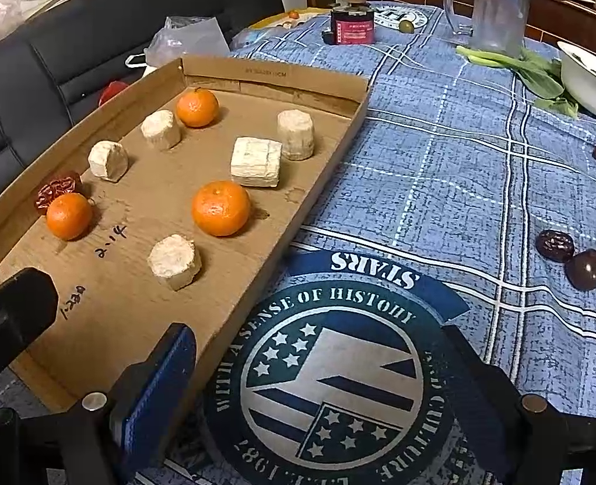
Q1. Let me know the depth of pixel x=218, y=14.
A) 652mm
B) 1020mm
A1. B

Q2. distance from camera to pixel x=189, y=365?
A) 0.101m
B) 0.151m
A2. A

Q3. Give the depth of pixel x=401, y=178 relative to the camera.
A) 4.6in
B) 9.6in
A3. B

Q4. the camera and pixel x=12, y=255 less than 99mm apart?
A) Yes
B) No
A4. B

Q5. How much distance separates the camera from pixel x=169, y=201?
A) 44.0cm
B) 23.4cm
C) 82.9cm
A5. B

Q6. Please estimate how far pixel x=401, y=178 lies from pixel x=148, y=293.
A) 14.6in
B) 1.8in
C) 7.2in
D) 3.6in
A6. C

